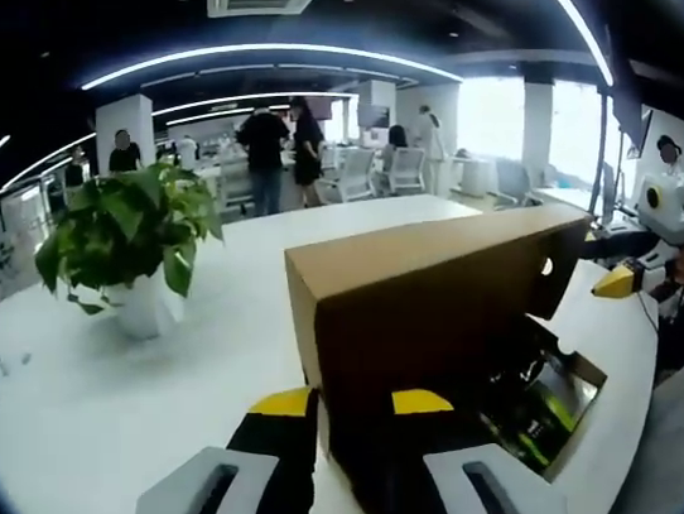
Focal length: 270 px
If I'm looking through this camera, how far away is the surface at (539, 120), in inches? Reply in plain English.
Relative to the camera, the surface at (539, 120) sits at a depth of 133.7 inches.
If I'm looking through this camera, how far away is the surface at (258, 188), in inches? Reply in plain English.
Relative to the camera, the surface at (258, 188) sits at a depth of 104.4 inches.
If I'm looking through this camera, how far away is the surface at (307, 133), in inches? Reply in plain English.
Relative to the camera, the surface at (307, 133) sits at a depth of 101.0 inches.
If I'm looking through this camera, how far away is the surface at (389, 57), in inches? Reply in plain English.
Relative to the camera, the surface at (389, 57) sits at a depth of 146.3 inches.
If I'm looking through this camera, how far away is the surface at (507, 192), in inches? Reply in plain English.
Relative to the camera, the surface at (507, 192) sits at a depth of 97.5 inches.
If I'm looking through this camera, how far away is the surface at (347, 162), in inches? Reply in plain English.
Relative to the camera, the surface at (347, 162) sits at a depth of 101.9 inches.
